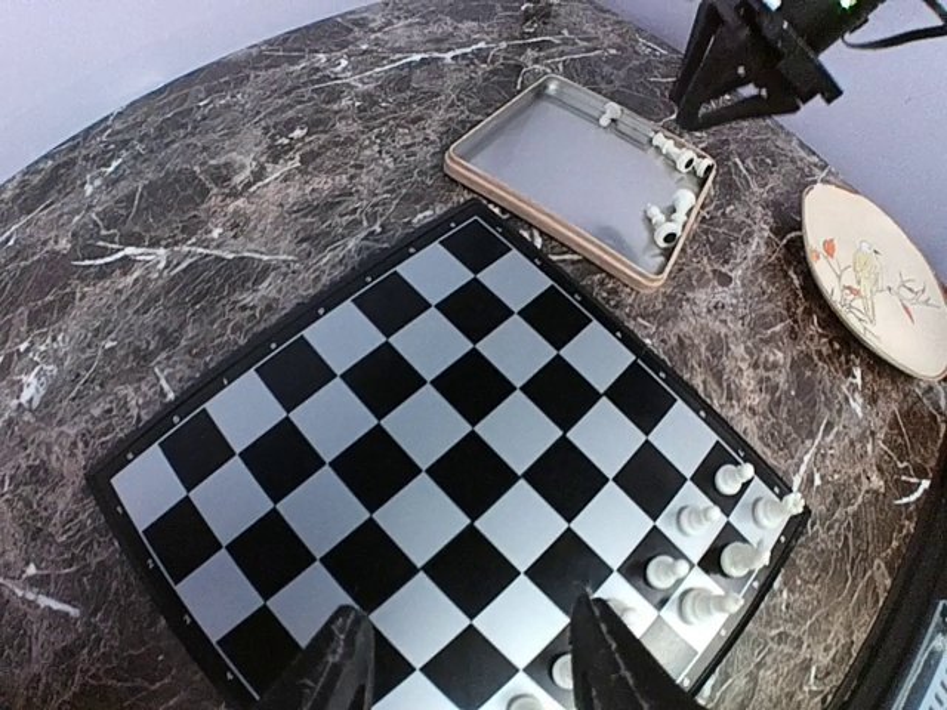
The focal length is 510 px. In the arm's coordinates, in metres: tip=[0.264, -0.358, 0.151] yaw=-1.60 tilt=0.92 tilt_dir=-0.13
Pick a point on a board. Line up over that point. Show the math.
Board: at (449, 450)
Spot straight below the gripper: (436, 618)
Error right in the image: about 0.007 m
Error up in the image: about 0.077 m
Image right, in the arm's axes = (cos(yaw), sin(yaw)) = (cos(-1.60), sin(-1.60)) = (-0.029, -1.000)
Image up, in the arm's axes = (-sin(yaw), cos(yaw)) = (1.000, -0.029)
Move = error right * image right + error up * image up = 0.007 * (-0.029, -1.000) + 0.077 * (1.000, -0.029) = (0.077, -0.009) m
New position = tip + move = (0.264, -0.358) + (0.077, -0.009) = (0.341, -0.367) m
Distance to move = sqrt(0.077^2 + (-0.009)^2) = 0.078 m
Lined up to begin with (within 0.02 m)? 0.078 >= 0.02, so no
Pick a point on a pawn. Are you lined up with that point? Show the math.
Pawn: at (666, 570)
Spot straight below the gripper: (436, 618)
Error right in the image: about 0.107 m
Error up in the image: about 0.015 m
Image right, in the arm's axes = (cos(yaw), sin(yaw)) = (cos(-1.60), sin(-1.60)) = (-0.029, -1.000)
Image up, in the arm's axes = (-sin(yaw), cos(yaw)) = (1.000, -0.029)
Move = error right * image right + error up * image up = 0.107 * (-0.029, -1.000) + 0.015 * (1.000, -0.029) = (0.012, -0.107) m
New position = tip + move = (0.264, -0.358) + (0.012, -0.107) = (0.276, -0.465) m
Distance to move = sqrt(0.012^2 + (-0.107)^2) = 0.108 m
Lined up (within 0.02 m)? 0.108 >= 0.02, so no
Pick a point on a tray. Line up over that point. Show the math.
Tray: at (580, 178)
Spot straight below the gripper: (436, 618)
Error right in the image: about 0.104 m
Error up in the image: about 0.287 m
Image right, in the arm's axes = (cos(yaw), sin(yaw)) = (cos(-1.60), sin(-1.60)) = (-0.029, -1.000)
Image up, in the arm's axes = (-sin(yaw), cos(yaw)) = (1.000, -0.029)
Move = error right * image right + error up * image up = 0.104 * (-0.029, -1.000) + 0.287 * (1.000, -0.029) = (0.284, -0.112) m
New position = tip + move = (0.264, -0.358) + (0.284, -0.112) = (0.548, -0.470) m
Distance to move = sqrt(0.284^2 + (-0.112)^2) = 0.305 m
Lined up to begin with (within 0.02 m)? 0.305 >= 0.02, so no
